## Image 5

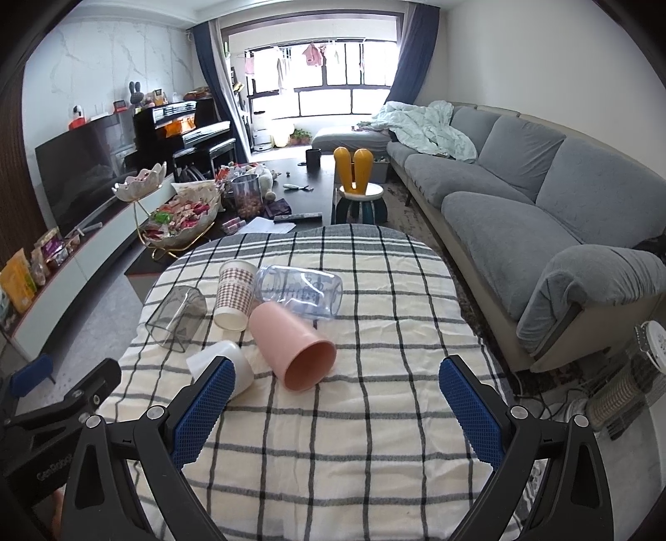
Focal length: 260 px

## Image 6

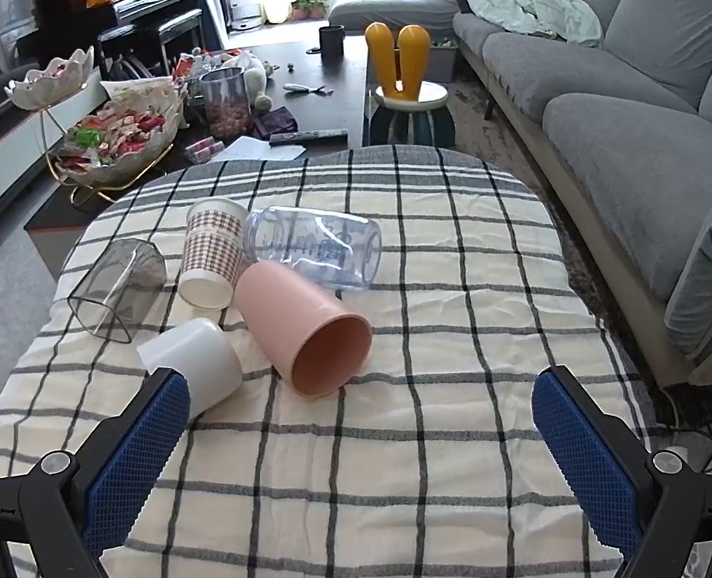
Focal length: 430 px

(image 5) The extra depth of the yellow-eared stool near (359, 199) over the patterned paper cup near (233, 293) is 1027 mm.
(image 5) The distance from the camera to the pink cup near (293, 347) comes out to 257 mm.
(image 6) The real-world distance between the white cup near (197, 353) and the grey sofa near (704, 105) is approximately 1505 mm.
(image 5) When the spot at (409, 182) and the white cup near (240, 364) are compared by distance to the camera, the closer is the white cup near (240, 364).
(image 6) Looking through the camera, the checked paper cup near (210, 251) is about 375 mm away.
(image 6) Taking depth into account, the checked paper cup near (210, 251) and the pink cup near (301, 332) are 144 mm apart.
